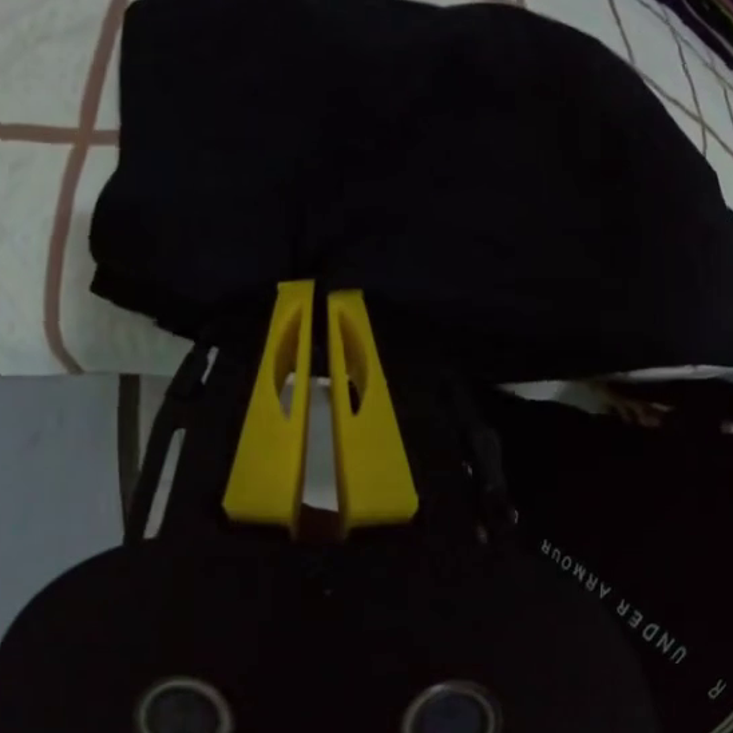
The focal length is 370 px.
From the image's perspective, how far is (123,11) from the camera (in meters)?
0.20

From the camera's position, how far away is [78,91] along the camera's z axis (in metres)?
0.21

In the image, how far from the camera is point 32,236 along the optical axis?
9.18 inches

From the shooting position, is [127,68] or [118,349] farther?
[118,349]

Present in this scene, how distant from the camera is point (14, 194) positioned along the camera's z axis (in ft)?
0.70

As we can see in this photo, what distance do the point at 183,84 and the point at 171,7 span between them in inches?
3.19

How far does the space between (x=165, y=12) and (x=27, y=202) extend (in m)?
0.21

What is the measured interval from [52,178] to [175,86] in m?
0.14

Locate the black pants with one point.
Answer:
[408, 158]

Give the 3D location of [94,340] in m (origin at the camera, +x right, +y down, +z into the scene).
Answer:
(-0.248, -0.014, 0.286)

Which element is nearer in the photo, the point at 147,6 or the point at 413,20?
the point at 147,6

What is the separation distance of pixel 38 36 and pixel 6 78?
54mm

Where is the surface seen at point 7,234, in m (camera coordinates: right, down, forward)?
(-0.322, -0.103, 0.220)

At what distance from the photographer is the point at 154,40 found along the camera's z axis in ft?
0.64

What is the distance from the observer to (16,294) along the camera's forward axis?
241mm

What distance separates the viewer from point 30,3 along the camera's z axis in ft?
0.48

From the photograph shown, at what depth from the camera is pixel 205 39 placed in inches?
8.15
